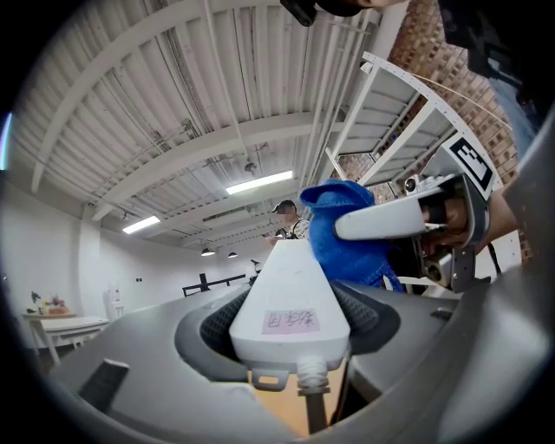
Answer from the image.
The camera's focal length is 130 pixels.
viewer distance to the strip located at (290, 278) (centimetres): 10
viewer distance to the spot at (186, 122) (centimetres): 119
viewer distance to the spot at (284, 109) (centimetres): 153
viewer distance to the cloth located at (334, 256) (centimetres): 11
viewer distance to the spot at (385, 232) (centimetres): 9
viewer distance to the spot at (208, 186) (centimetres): 249
